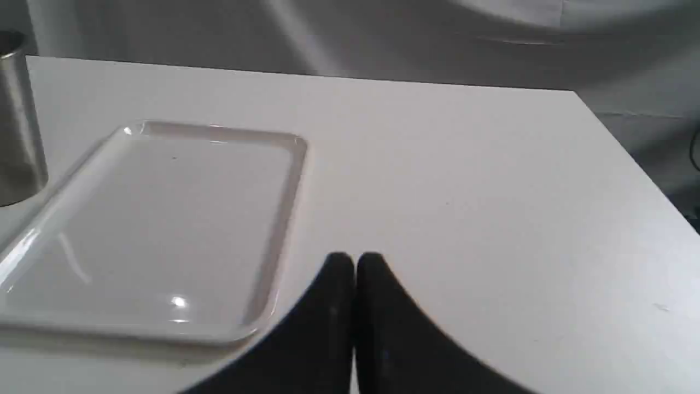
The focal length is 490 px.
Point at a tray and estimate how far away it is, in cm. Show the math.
Pixel: (158, 229)
Endpoints: (29, 217), (284, 242)
Span in the image = √((284 - 29)² + (242 - 217)²) = 256 px
Real span ≈ 19.7 cm
Depth = focal length · real span / span in the image = 490 · 19.7 / 256 = 37.7 cm
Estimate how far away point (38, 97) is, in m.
0.540
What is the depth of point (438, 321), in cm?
33.6
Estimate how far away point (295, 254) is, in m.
0.377
